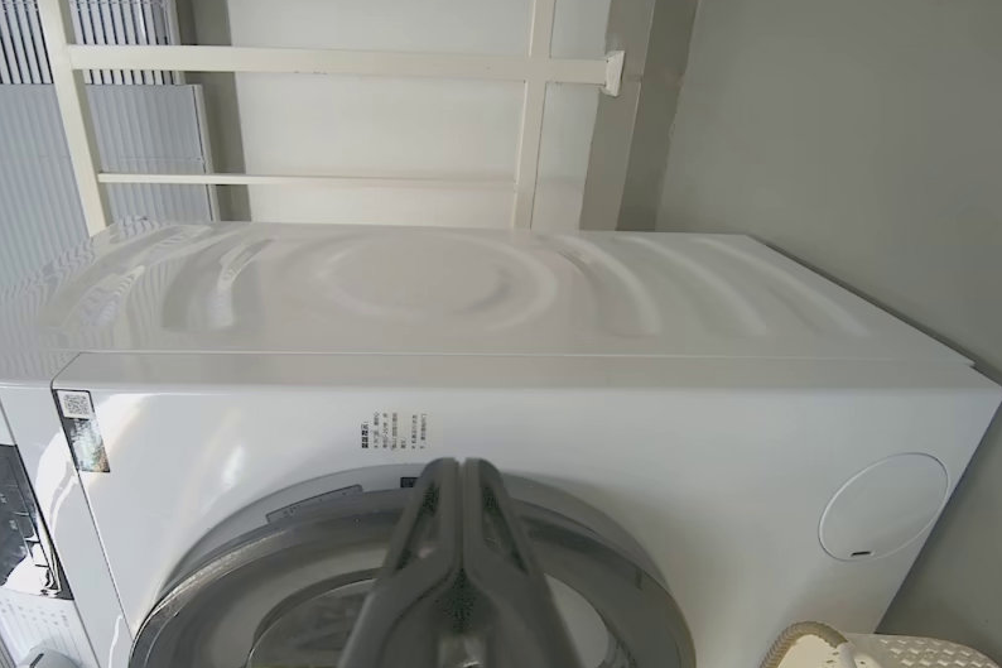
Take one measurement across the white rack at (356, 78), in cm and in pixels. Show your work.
True size ≈ 89.1 cm
Edge pixels: (53, 78), (620, 78)
Size in pixels = 620 − 53 = 567 px
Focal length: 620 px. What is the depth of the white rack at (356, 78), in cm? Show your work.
Depth = focal length × true size / size in pixels = 620 × 89.1 / 567 = 97.4 cm
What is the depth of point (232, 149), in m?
1.115
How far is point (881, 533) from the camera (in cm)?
47.1
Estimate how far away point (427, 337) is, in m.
0.454
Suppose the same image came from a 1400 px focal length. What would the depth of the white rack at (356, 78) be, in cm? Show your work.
Depth = focal length × true size / size in pixels = 1400 × 89.1 / 567 = 220.0 cm
